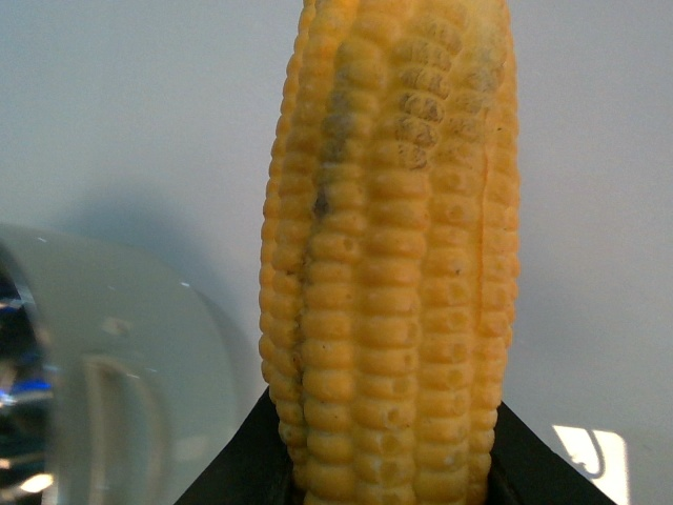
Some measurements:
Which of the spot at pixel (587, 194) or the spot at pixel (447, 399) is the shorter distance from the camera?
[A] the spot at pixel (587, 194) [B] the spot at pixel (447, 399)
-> B
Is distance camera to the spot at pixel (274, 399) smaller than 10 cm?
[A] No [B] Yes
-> B
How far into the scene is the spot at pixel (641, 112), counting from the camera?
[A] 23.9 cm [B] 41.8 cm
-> A
